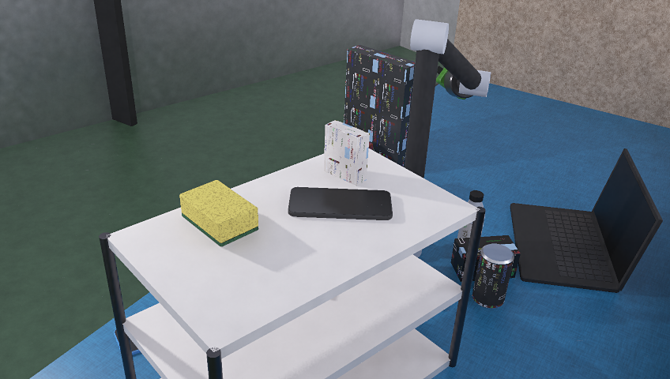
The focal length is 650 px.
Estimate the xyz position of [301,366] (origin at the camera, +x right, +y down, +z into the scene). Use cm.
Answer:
(-4.9, 25.7, 93.8)

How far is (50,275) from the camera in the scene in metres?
2.48

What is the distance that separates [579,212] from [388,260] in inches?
35.74

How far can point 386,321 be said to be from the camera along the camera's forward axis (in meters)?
1.02

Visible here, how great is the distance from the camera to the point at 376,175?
3.583ft

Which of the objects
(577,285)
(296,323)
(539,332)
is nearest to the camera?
(296,323)

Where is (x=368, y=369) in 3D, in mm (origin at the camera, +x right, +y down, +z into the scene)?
(60, 320, 1153)

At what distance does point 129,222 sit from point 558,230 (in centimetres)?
189.8

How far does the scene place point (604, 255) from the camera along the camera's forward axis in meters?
1.48

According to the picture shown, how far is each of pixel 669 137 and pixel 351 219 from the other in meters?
1.49

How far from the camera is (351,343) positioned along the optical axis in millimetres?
981

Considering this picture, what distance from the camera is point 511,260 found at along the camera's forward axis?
1.27 meters

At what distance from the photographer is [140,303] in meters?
1.30

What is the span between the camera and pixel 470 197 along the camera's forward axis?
1407mm

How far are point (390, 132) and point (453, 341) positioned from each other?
69.8 cm

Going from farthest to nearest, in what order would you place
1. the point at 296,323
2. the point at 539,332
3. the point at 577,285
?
the point at 577,285
the point at 539,332
the point at 296,323

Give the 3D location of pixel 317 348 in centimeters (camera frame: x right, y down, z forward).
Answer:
(-2.7, 23.8, 97.0)

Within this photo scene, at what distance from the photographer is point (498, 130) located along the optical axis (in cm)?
203.7

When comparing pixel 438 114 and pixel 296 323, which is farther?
pixel 438 114

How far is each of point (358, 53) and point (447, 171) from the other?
41.4cm

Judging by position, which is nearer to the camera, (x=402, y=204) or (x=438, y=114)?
(x=402, y=204)

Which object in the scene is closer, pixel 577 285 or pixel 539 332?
pixel 539 332

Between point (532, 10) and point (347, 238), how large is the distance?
1552 mm
